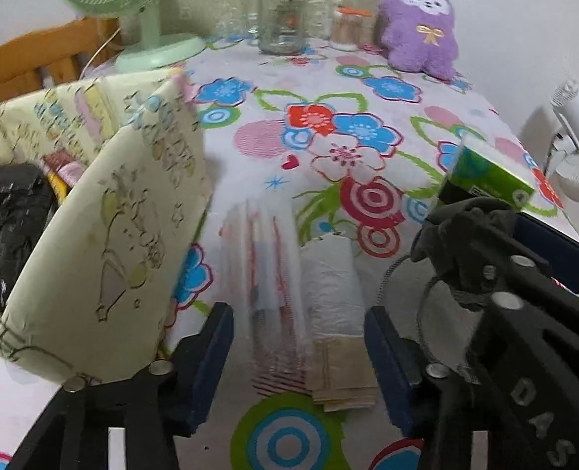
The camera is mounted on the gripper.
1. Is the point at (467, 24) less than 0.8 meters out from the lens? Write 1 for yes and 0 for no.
1
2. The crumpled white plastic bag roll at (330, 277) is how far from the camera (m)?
around 0.156 meters
